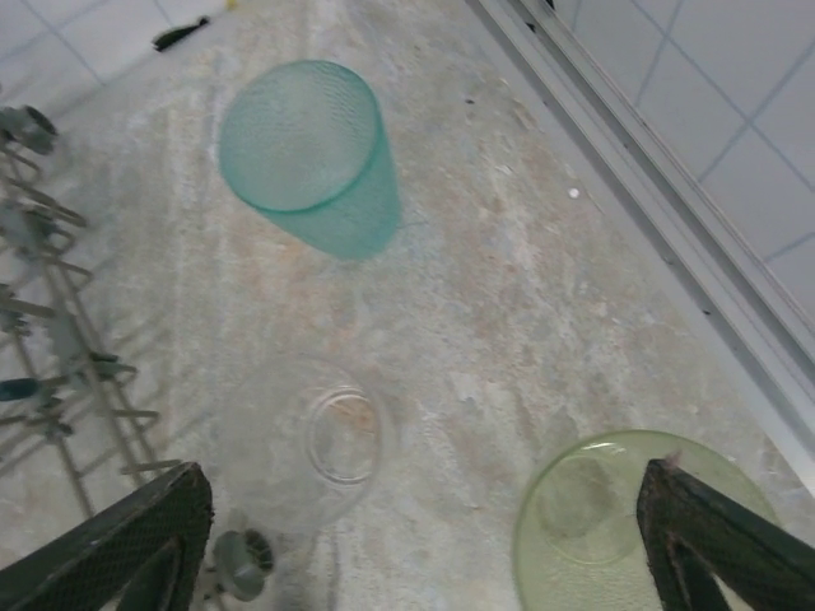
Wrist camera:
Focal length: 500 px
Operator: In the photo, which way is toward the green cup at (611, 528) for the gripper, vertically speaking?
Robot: down
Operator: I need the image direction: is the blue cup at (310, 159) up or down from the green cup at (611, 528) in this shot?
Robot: up
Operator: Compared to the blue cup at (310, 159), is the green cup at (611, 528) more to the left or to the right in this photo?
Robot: right
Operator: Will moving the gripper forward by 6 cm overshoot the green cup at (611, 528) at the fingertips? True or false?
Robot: false
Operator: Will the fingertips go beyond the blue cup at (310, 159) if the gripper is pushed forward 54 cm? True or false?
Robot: true
